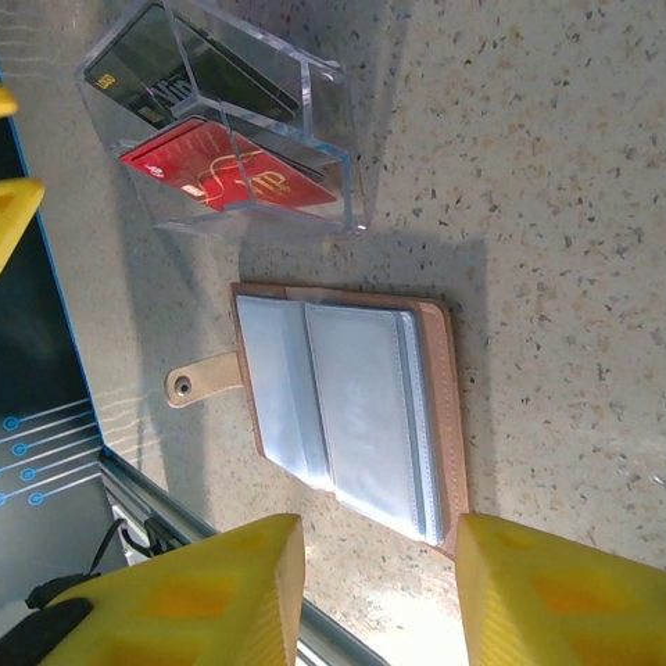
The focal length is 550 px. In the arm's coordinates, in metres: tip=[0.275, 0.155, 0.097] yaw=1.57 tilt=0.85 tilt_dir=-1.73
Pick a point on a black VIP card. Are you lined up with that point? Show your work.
Black VIP card: pixel (139, 70)
Where the gripper would land if lowered straight down: (619, 389)
Offset right in the image ≈ -0.166 m
Offset up in the image ≈ 0.093 m
Image right, in the arm's axes = (cos(yaw), sin(yaw)) = (cos(1.57), sin(1.57)) = (0.001, 1.000)
Image up, in the arm's axes = (-sin(yaw), cos(yaw)) = (-1.000, 0.001)
Move = offset right × image right + offset up × image up = -0.166 × (0.001, 1.000) + 0.093 × (-1.000, 0.001) = (-0.093, -0.166) m
Target = tip + move = (0.275, 0.155) + (-0.093, -0.166) = (0.182, -0.011) m
Distance to move = √((-0.093)² + (-0.166)²) = 0.190 m
Lined up (within 0.02 m)? 0.190 ≥ 0.02, so no
